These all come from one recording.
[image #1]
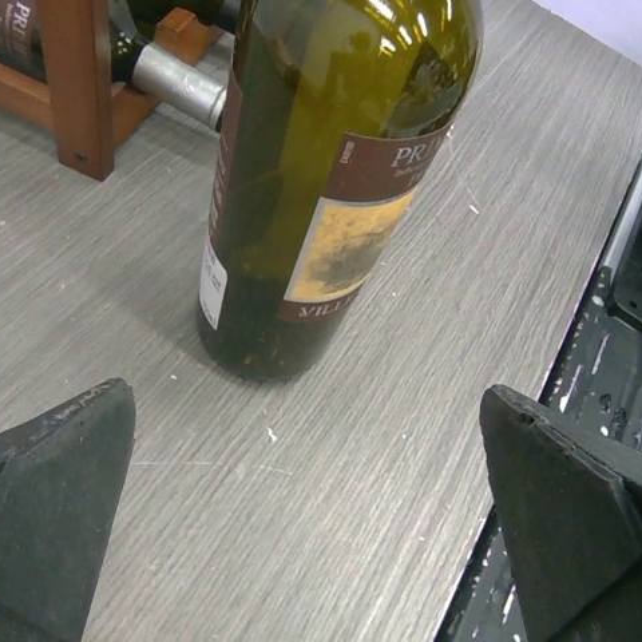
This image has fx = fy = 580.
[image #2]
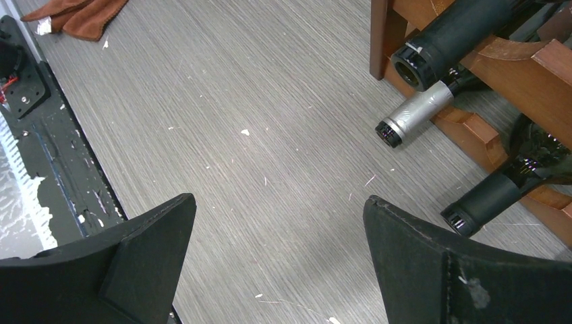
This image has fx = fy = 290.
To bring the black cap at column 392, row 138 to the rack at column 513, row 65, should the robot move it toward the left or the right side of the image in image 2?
right
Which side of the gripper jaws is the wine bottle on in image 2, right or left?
right
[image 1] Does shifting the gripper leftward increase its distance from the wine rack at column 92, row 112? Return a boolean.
false
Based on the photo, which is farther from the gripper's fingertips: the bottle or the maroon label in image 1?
maroon label
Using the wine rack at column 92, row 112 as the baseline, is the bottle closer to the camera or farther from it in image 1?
closer
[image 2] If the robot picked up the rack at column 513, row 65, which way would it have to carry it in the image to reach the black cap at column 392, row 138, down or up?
down
